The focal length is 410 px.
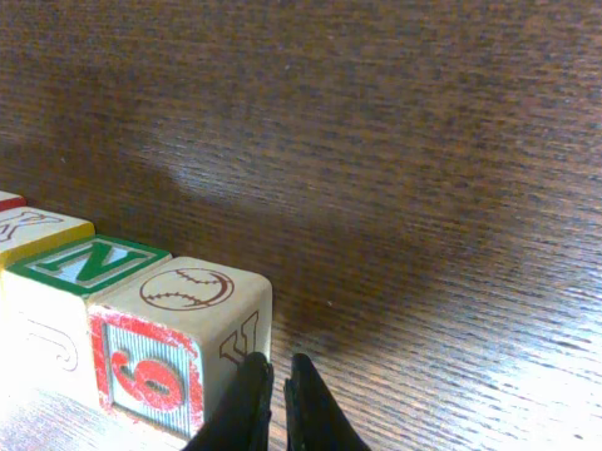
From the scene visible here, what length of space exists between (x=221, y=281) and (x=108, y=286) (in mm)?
25

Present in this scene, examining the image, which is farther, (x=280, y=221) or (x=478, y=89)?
(x=280, y=221)

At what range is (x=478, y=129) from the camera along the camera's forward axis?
0.075m

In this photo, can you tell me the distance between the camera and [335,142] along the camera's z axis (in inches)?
3.36

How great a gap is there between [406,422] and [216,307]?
5.3cm

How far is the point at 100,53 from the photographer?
0.333 feet

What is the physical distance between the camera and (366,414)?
0.330 feet

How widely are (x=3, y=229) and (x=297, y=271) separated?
8.2cm

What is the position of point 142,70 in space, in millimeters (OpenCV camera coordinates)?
(-39, -38, 98)

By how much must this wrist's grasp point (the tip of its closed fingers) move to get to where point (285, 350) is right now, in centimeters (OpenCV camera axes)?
(0.2, -0.2, 1.0)

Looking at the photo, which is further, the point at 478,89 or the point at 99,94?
the point at 99,94

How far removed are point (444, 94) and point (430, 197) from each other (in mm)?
19

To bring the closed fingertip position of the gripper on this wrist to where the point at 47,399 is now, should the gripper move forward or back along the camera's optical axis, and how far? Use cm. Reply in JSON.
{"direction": "forward", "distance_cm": 6.2}

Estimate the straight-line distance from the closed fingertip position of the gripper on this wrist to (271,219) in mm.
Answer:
36

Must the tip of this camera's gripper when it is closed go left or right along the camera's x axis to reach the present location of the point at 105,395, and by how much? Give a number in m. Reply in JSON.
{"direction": "left", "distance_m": 0.037}

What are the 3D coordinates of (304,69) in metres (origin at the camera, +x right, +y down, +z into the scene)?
(0.001, -0.032, 0.084)

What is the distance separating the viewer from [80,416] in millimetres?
151

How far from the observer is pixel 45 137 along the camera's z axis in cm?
11.7

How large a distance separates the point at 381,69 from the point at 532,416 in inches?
3.00

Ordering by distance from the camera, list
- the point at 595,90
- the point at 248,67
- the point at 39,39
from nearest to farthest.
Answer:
the point at 595,90
the point at 248,67
the point at 39,39

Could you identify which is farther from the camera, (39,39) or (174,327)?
(39,39)

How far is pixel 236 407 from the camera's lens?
0.066 meters

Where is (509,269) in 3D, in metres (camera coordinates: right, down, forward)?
(0.040, 0.008, 0.080)

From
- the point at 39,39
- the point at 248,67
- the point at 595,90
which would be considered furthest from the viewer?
the point at 39,39

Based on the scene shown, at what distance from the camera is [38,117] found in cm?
11.6

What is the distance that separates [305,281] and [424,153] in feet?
0.129

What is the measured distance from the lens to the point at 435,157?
0.259ft
